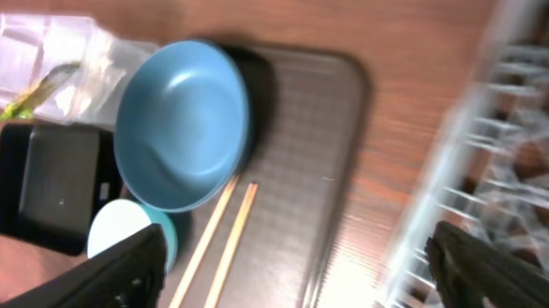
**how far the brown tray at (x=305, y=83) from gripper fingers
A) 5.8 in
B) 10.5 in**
B

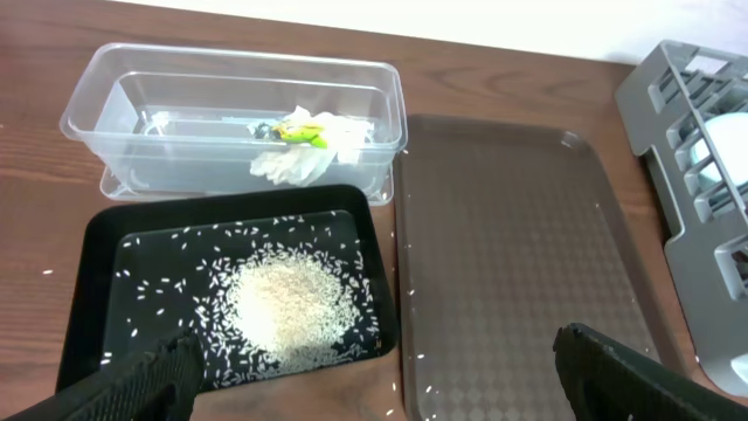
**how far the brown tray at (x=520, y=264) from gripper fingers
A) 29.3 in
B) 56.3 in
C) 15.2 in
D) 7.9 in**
C

